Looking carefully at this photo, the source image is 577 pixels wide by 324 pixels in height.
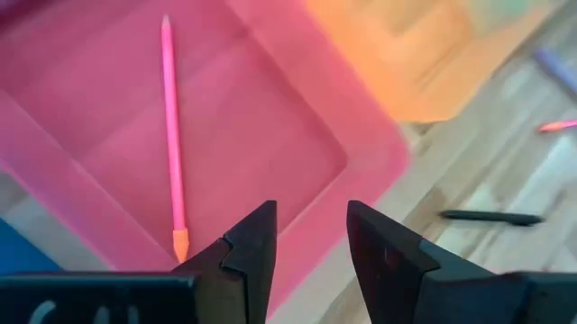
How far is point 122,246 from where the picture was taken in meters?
0.211

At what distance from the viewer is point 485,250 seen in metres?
0.312

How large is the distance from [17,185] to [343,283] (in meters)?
0.259

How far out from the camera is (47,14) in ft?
0.663

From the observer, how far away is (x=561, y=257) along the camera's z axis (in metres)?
0.345

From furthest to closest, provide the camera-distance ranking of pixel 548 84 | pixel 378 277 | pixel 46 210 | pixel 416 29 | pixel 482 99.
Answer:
pixel 548 84 → pixel 482 99 → pixel 416 29 → pixel 46 210 → pixel 378 277

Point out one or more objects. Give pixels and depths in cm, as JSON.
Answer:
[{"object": "pink pencil", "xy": [171, 126], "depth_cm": 22.2}]

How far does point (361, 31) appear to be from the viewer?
0.276 meters

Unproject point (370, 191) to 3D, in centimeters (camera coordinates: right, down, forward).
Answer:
(7.5, 2.5, 27.2)

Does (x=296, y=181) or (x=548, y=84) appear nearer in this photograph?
(x=296, y=181)

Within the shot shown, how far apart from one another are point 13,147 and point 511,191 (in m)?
0.458

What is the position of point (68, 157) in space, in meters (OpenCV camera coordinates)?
(-0.156, -0.005, 0.203)

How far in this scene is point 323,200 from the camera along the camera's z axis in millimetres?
259

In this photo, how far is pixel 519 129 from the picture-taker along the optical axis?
33.5 centimetres

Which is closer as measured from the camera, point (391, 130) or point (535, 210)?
point (391, 130)

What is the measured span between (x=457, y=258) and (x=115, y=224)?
22.0 centimetres

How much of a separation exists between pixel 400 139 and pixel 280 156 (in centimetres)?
9.7

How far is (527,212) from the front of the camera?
0.333 metres
